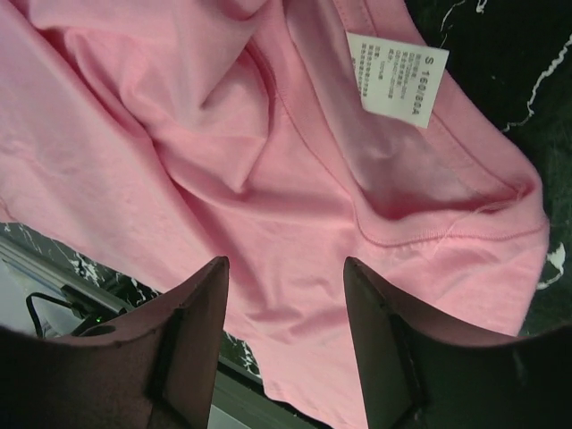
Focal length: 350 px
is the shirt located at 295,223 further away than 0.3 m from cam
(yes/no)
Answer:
no
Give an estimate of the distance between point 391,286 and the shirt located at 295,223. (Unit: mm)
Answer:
around 121 mm
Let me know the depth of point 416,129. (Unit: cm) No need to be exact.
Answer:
around 15 cm
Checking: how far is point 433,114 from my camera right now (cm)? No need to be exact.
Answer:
around 15 cm
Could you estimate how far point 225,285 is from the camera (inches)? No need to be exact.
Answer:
around 6 in
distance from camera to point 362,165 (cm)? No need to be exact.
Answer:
around 17 cm
